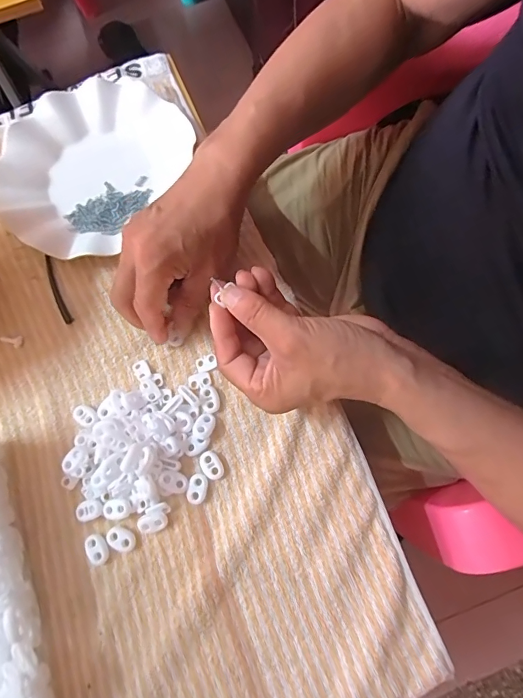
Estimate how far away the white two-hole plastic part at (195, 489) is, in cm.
31.9
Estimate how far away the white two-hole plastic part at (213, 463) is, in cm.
32.3
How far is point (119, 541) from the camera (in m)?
0.311
